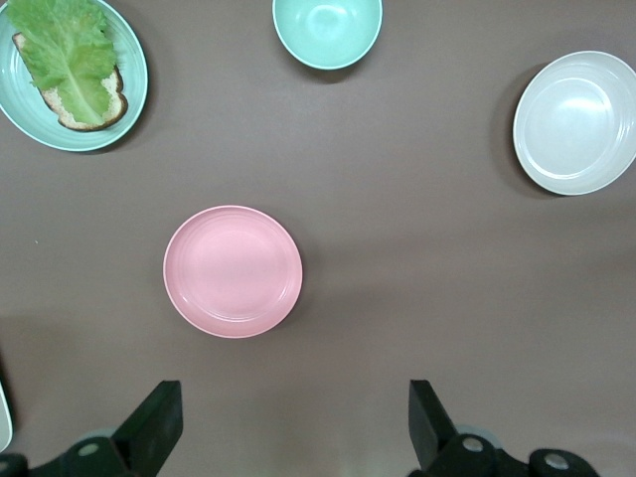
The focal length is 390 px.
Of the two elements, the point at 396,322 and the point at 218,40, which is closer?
the point at 218,40

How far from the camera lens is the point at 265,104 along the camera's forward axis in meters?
0.533

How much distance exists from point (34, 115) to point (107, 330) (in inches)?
12.47

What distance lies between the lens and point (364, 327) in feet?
1.981

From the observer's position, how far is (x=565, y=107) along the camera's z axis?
1.794 feet

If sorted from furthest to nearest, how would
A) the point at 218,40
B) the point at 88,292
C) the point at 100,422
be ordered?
1. the point at 100,422
2. the point at 88,292
3. the point at 218,40

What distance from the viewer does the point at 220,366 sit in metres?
0.604

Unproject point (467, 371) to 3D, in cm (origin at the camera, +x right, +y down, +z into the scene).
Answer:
(24.0, 21.0, 62.8)

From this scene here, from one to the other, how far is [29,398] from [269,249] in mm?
448

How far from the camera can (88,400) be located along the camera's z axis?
1.980ft

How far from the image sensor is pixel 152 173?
0.542m

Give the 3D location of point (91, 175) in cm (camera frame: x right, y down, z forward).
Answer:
(-32.3, -9.5, 53.8)

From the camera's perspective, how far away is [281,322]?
577 mm

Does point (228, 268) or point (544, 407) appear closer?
point (228, 268)

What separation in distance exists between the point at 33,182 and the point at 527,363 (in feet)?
2.631

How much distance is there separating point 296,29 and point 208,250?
12.87 inches

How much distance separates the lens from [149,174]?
542 mm

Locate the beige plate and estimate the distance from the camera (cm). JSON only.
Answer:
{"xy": [576, 121], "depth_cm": 55.2}
